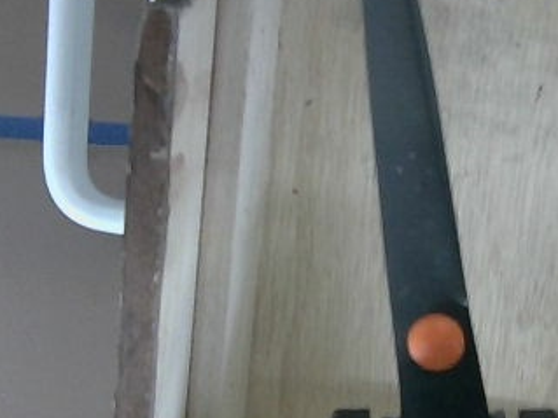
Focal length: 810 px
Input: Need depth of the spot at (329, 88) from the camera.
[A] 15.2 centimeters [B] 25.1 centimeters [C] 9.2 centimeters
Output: B
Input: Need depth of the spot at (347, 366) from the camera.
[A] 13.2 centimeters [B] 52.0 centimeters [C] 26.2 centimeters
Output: C
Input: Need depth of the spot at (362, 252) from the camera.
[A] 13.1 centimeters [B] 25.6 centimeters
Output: B
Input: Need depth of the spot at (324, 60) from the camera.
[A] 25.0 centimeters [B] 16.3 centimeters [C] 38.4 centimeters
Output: A
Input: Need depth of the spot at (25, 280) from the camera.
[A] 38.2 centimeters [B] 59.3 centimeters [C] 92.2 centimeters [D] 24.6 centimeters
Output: A
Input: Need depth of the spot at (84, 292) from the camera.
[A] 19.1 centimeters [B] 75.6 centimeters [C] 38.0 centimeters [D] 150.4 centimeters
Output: C
